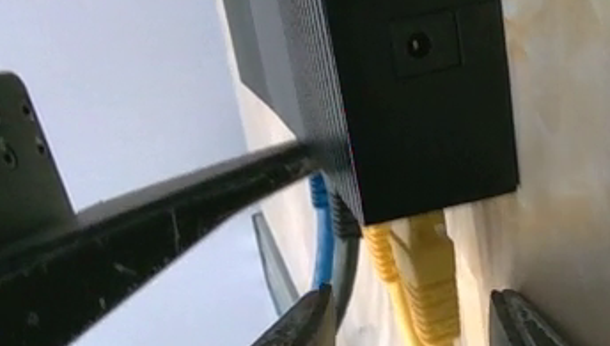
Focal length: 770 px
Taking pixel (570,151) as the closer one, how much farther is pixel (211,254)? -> 627 mm
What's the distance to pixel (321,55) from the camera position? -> 125 mm
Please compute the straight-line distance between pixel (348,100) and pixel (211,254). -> 627 mm
